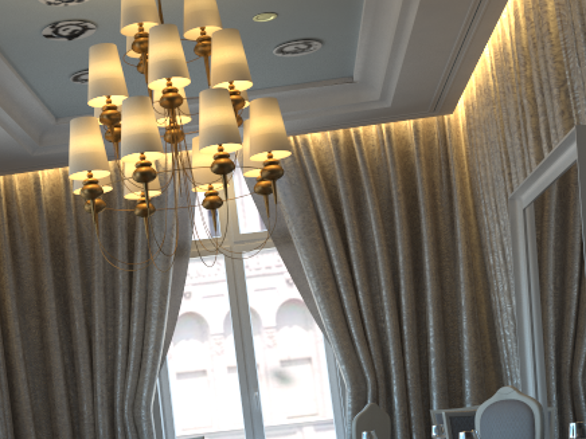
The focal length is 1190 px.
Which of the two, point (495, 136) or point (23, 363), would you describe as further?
point (23, 363)

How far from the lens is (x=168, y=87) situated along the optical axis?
7106mm

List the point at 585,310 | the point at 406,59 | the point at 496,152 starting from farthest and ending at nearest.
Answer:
the point at 496,152 → the point at 406,59 → the point at 585,310

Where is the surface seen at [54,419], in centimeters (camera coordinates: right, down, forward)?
(-244, 205, 1199)

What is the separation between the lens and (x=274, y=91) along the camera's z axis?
11567mm

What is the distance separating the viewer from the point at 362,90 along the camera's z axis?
38.6 feet

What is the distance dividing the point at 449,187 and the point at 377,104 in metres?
1.35

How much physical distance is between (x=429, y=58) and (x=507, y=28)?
71 centimetres

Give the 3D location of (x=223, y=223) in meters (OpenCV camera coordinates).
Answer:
(-0.75, 0.04, 12.86)

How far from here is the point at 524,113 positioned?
9.62 m

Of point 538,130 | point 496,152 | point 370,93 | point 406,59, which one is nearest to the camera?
point 538,130

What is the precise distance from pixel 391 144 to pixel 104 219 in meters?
3.11

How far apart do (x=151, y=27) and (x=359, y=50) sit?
3746 mm

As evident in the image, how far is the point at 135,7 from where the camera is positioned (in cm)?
734

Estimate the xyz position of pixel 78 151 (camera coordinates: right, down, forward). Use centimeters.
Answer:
(-129, -42, 713)

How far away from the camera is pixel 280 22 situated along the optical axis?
9.70 meters

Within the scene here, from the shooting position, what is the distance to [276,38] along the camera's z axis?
10096 mm

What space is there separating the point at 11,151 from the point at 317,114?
3037 millimetres

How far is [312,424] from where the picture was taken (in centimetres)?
1883

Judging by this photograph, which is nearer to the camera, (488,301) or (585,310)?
(585,310)

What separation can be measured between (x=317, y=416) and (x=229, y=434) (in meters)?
1.42

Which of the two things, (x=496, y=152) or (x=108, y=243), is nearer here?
(x=496, y=152)

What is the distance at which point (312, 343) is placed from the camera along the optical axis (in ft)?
62.5
